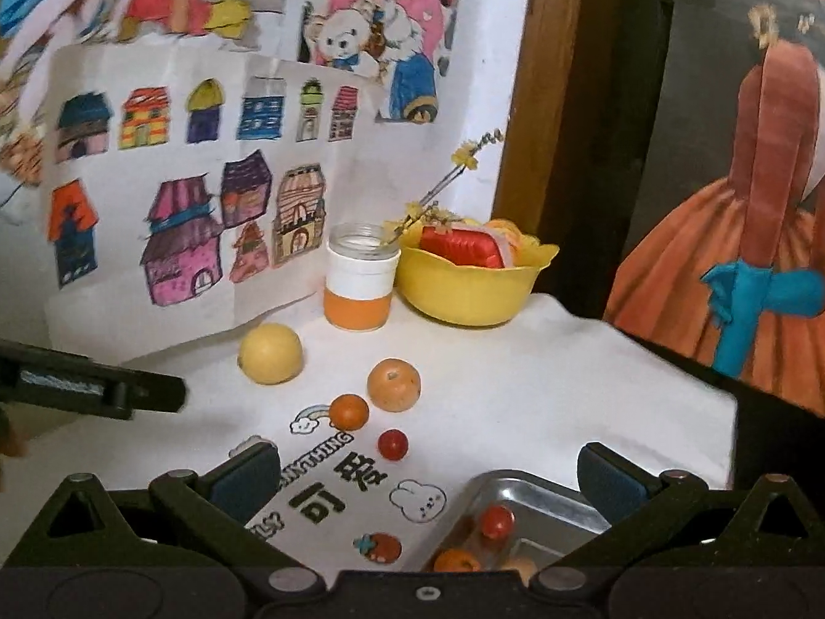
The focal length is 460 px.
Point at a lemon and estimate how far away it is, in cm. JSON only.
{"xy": [270, 351], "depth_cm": 39.5}
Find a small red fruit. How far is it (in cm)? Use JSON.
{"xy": [394, 443], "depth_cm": 35.2}
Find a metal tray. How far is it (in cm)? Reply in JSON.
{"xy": [554, 518], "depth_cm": 31.9}
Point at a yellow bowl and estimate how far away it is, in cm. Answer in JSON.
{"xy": [448, 293], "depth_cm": 52.4}
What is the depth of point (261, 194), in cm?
39.8
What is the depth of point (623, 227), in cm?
78.0
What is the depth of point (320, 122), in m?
0.431
